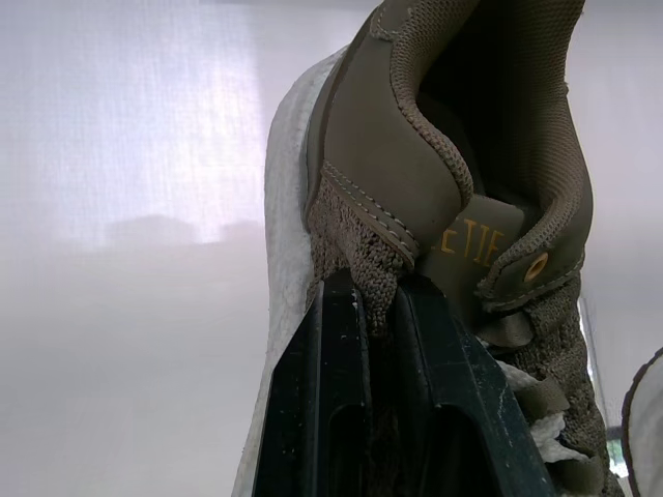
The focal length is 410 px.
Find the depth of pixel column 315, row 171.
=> roughly 4.2 inches
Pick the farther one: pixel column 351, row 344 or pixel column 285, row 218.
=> pixel column 285, row 218
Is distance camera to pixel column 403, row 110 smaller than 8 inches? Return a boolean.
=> true
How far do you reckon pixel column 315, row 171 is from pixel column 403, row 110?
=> roughly 1.2 inches
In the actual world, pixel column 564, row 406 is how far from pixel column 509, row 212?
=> roughly 1.8 inches
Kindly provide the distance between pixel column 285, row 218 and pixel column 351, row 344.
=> roughly 2.4 inches
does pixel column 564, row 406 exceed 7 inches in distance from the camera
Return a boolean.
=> false
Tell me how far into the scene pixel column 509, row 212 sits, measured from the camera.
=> roughly 4.0 inches
